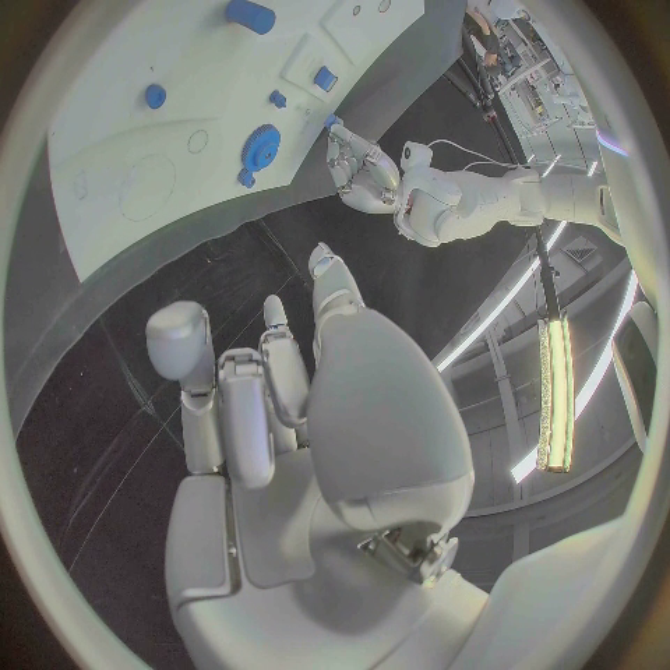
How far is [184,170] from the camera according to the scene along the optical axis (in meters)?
0.135

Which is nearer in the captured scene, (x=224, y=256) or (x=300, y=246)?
(x=224, y=256)

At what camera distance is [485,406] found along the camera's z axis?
2.182m

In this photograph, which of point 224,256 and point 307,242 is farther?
point 307,242

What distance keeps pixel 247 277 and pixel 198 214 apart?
58.3 centimetres

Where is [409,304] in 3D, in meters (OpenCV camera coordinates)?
(0.480, -0.140, 1.053)

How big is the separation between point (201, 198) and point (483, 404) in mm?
3347

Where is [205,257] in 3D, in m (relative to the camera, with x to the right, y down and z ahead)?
(-0.494, -0.248, 0.638)

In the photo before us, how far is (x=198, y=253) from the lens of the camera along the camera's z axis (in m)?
0.617

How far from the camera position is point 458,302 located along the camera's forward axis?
1048 millimetres

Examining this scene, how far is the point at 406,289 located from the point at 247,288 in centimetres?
83.8

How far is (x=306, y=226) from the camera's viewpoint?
85.8 cm

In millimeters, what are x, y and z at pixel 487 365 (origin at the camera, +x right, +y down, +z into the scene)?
(2462, 379, 2290)

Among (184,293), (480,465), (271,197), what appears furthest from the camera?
(480,465)

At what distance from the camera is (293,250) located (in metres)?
0.908

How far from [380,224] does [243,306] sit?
0.714 meters

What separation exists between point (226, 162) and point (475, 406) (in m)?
3.331

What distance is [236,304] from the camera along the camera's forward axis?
726mm

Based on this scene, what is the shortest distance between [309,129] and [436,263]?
0.948 meters

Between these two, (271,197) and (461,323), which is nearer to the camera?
(271,197)

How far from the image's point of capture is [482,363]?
7.641 feet

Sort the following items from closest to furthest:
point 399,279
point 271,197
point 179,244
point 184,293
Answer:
point 179,244 → point 271,197 → point 184,293 → point 399,279

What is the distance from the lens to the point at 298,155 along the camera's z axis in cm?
30.1
